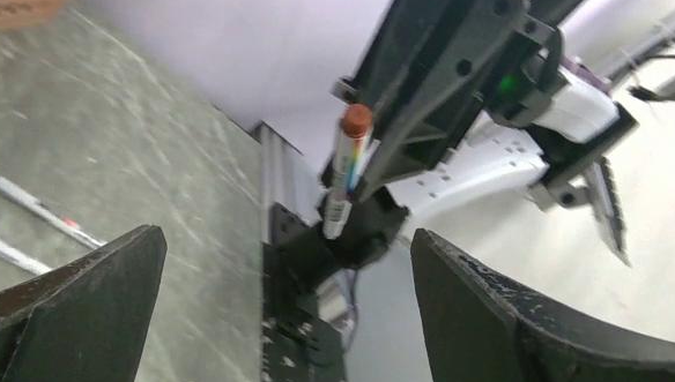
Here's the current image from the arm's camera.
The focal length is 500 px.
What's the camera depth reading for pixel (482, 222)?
1263 mm, roughly.
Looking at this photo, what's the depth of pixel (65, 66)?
The depth is 484 mm.
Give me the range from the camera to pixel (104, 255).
110 mm, roughly.
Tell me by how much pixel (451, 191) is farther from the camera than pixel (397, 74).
I'd say 306 mm.
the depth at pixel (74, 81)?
About 480 mm.
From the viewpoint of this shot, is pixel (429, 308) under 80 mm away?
No.
